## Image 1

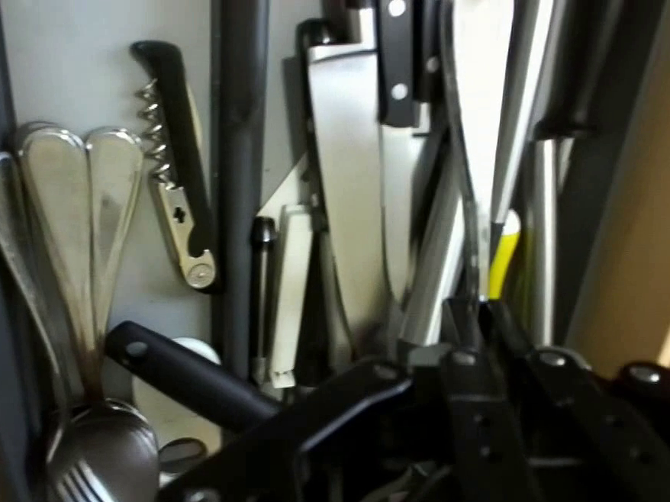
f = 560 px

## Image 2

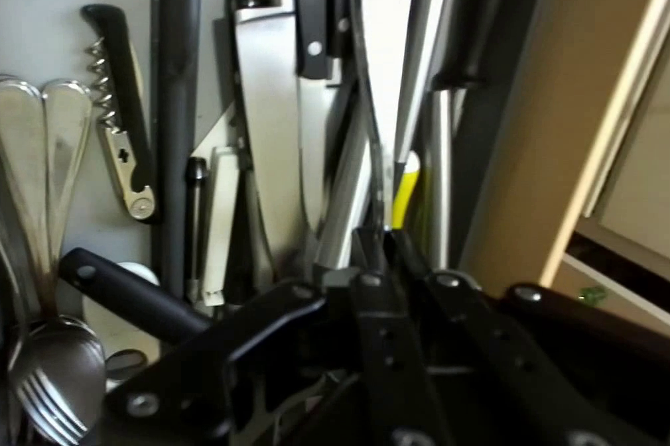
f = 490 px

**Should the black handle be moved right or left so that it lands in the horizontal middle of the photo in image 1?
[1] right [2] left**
1

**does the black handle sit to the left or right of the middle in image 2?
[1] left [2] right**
1

